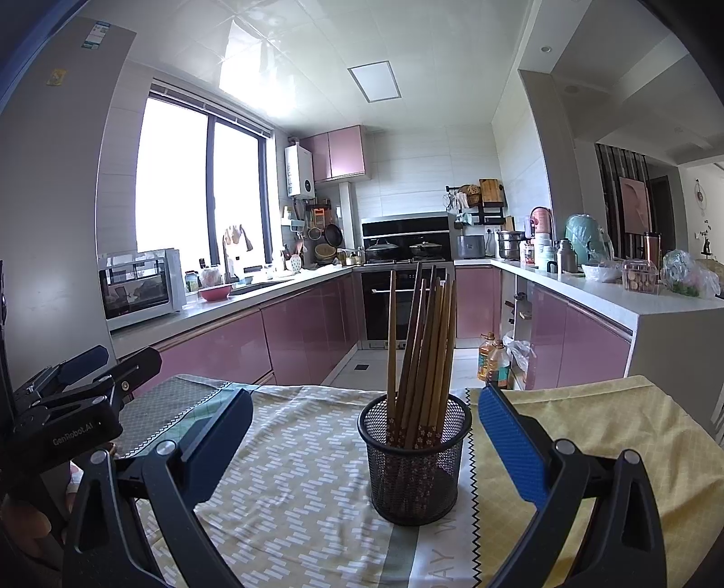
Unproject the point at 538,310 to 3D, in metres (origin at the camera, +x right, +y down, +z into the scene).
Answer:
(0.822, -0.015, 1.123)

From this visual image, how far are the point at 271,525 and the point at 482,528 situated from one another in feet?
0.62

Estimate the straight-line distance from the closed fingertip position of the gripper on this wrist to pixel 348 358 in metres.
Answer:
2.32

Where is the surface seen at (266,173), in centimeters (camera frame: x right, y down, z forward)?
(-92.7, -133.5, 229.4)

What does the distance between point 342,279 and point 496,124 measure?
2.28 metres

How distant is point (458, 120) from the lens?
7.534ft

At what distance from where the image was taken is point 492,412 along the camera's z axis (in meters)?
0.10

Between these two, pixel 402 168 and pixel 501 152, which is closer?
pixel 501 152

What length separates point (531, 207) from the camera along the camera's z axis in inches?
69.29

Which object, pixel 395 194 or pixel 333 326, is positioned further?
pixel 395 194

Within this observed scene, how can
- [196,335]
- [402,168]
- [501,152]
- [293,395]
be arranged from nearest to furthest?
[293,395] < [196,335] < [501,152] < [402,168]

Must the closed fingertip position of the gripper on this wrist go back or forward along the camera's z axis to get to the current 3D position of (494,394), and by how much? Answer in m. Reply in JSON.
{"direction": "back", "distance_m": 0.028}

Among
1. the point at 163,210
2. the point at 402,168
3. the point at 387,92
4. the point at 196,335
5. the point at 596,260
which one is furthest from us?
the point at 402,168

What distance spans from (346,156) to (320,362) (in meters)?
2.08

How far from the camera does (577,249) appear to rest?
3.937ft

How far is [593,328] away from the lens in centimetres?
59.2

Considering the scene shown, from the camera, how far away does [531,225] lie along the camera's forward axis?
1608 mm

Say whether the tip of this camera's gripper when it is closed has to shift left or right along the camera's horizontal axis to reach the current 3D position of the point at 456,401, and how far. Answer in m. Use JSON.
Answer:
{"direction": "right", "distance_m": 0.078}

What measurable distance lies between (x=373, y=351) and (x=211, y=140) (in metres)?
2.33

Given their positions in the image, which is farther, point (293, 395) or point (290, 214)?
point (290, 214)

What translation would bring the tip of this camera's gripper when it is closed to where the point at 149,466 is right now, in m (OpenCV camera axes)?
(-0.062, 0.007, -0.077)

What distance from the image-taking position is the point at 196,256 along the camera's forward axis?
1591 millimetres

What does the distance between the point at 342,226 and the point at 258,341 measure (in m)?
2.10

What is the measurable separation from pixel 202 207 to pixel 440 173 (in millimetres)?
2317

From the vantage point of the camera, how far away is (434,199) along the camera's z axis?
8.838ft

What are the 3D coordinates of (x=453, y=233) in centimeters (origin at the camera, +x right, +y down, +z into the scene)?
(91.0, -81.9, 264.9)

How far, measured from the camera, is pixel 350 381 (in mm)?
2044
